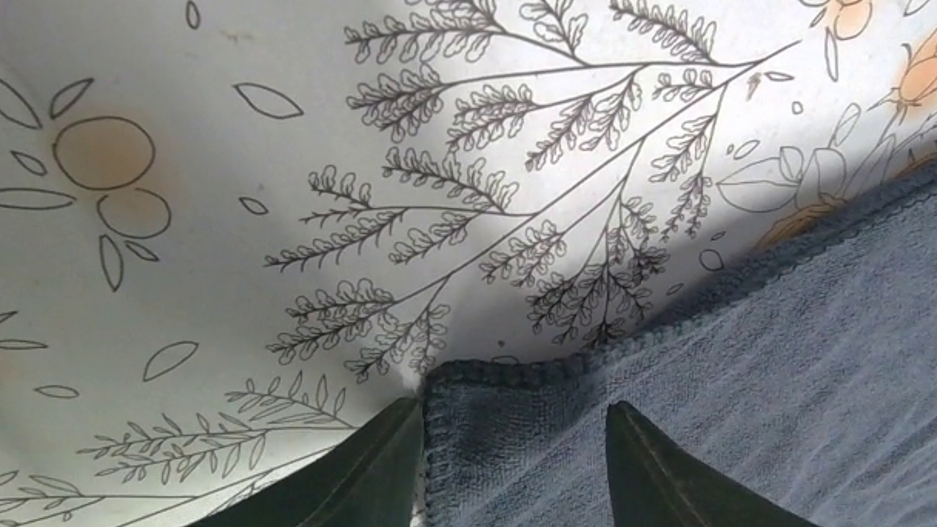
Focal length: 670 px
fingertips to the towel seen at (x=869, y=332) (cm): 13.0
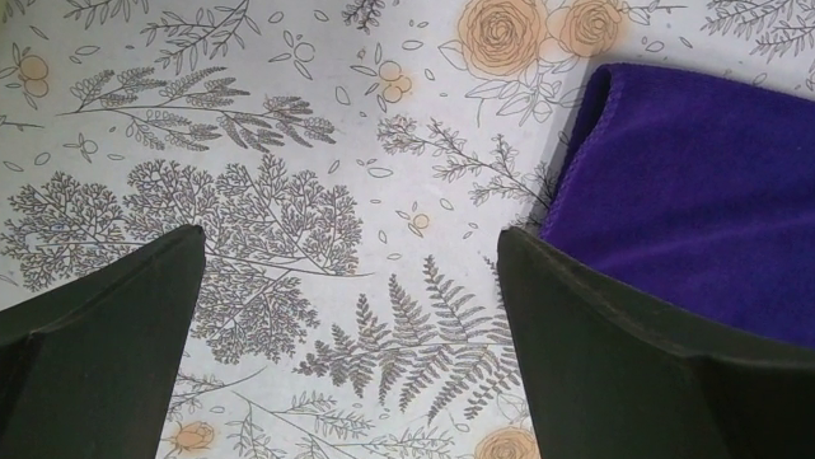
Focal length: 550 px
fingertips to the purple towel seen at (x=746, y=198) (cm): 23.4
